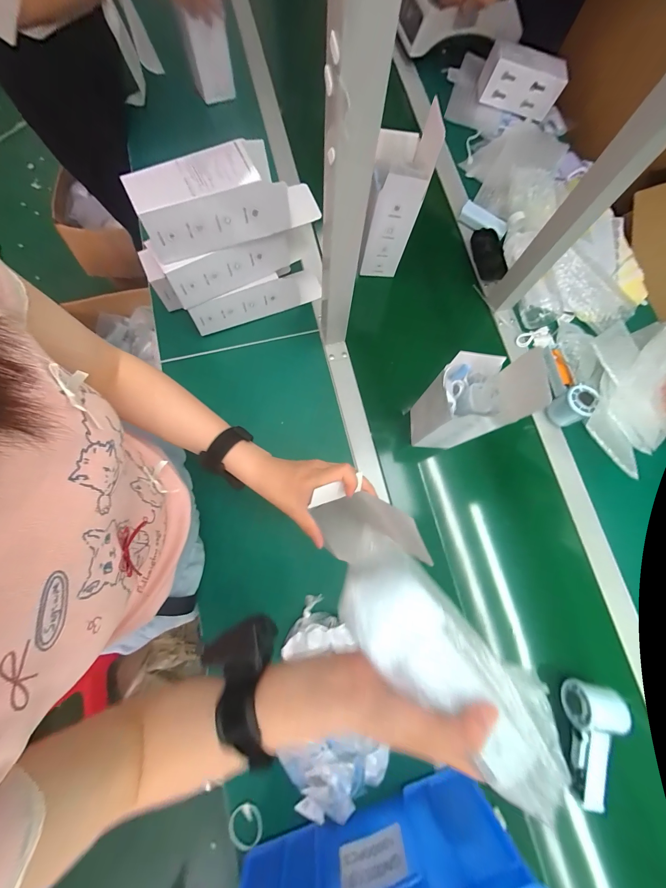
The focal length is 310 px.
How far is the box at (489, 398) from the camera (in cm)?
43.8
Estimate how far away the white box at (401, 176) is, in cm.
51.6
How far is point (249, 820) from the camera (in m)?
0.416
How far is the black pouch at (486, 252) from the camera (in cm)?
62.3
